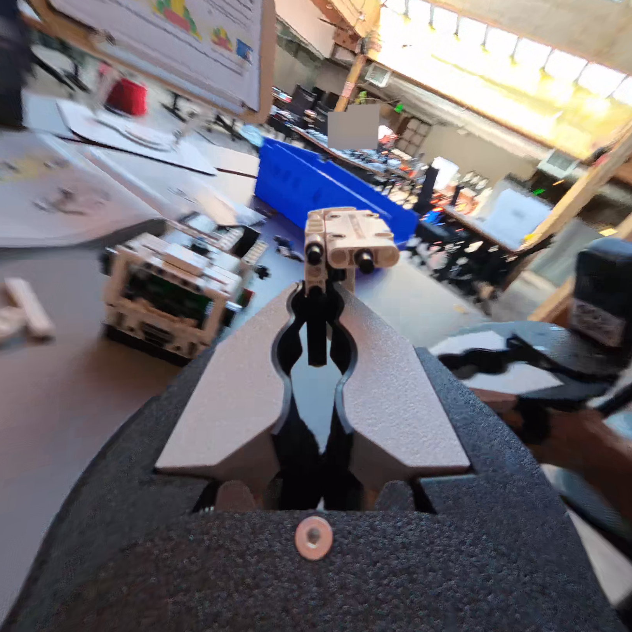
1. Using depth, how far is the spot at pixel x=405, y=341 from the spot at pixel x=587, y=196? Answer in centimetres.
My estimate is 569.1 centimetres.
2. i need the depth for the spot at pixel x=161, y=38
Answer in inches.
Looks like 17.2 inches.
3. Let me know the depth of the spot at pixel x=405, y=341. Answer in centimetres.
Depth: 9.9 centimetres.
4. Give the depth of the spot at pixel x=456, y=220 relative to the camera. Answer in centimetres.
It's 293.3 centimetres away.
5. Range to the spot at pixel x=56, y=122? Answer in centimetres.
46.2 centimetres.
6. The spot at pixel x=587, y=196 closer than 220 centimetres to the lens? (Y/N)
N
